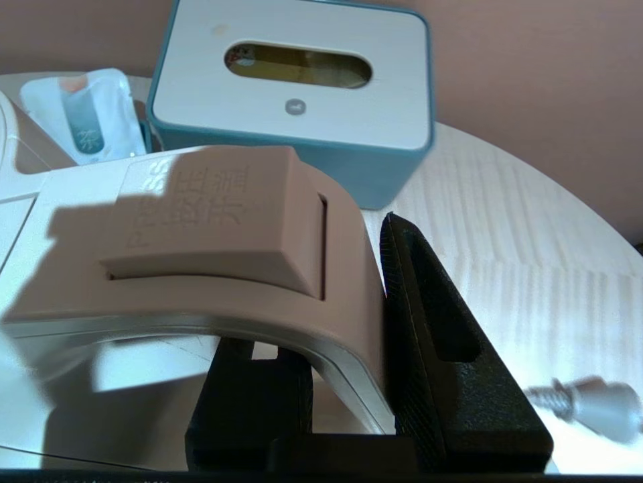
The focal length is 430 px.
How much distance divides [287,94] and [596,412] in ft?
0.906

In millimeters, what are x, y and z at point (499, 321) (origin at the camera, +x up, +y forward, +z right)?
(-58, 313, 128)

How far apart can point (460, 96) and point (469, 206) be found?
0.317 ft

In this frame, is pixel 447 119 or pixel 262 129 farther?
pixel 447 119

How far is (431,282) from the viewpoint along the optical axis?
9.7 cm

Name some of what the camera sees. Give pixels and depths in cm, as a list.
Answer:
- sachet [86, 121]: 28.4 cm
- teal tissue box [292, 87]: 25.6 cm

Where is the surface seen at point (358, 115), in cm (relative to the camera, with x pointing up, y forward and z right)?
(7.3, 25.3, 2.2)

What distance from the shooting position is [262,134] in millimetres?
244

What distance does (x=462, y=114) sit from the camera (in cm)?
38.8

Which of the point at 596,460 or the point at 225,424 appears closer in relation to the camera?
the point at 225,424

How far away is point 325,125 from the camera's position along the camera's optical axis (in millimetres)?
249

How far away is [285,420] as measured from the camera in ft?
0.238

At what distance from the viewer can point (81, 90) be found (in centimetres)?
28.0

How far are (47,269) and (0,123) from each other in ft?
0.174

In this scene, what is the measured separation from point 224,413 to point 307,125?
0.653ft

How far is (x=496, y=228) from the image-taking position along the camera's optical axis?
34.1 centimetres

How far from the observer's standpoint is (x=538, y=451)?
2.61 inches

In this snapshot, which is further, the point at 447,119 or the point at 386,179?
the point at 447,119
